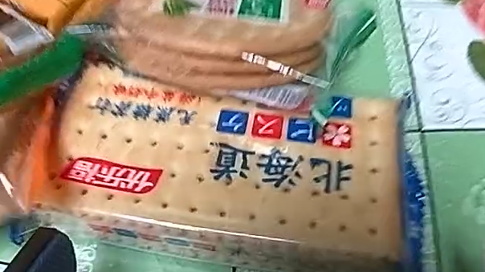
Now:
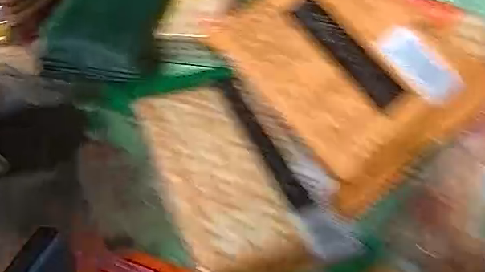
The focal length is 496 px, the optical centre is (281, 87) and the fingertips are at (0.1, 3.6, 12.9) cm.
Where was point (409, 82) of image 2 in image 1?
out of view
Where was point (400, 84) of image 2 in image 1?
out of view
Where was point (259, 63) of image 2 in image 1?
out of view
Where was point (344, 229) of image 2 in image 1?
[35, 29]
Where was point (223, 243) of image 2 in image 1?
out of view
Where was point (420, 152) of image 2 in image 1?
out of view
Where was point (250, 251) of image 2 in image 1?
out of view
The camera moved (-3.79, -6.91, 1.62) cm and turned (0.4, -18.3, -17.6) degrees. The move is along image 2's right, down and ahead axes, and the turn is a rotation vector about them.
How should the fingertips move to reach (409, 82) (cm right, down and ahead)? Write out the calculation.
Same point in image 1: out of view, so can't triangulate
Estimated depth ≈ 17.4 cm
Right of the camera = (x − centre x) × depth / focal length = (409 − 281) × 17.4 / 496 = 4.5 cm
Down from the camera = (y − centre y) × depth / focal length = (82 − 87) × 17.4 / 496 = -0.2 cm
From the fingertips = (right, down, depth) − fingertips = (4.5, -0.2, 17.4) − (0.1, 3.6, 12.9) = (4.4, -3.8, 4.5) cm
If I closed now, would that point be between the fingertips? no
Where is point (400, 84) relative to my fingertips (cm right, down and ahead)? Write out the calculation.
Same point in image 1: out of view, so can't triangulate
Estimated depth ≈ 17.4 cm
Right of the camera = (x − centre x) × depth / focal length = (400 − 281) × 17.4 / 496 = 4.2 cm
Down from the camera = (y − centre y) × depth / focal length = (84 − 87) × 17.4 / 496 = -0.1 cm
From the fingertips = (right, down, depth) − fingertips = (4.2, -0.1, 17.4) − (0.1, 3.6, 12.9) = (4.1, -3.7, 4.5) cm
If I closed now, would that point be between the fingertips? no
